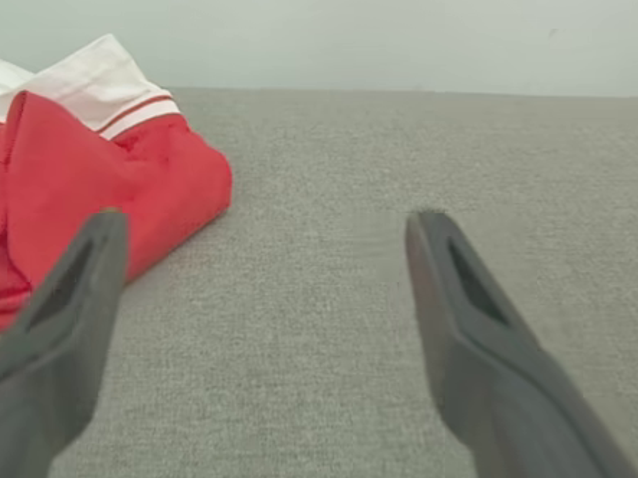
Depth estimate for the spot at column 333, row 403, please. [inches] Around 9 in.
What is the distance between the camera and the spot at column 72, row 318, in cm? Around 8 cm.
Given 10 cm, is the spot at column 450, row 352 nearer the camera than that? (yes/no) Yes.
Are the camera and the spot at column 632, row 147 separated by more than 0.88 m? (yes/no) No.
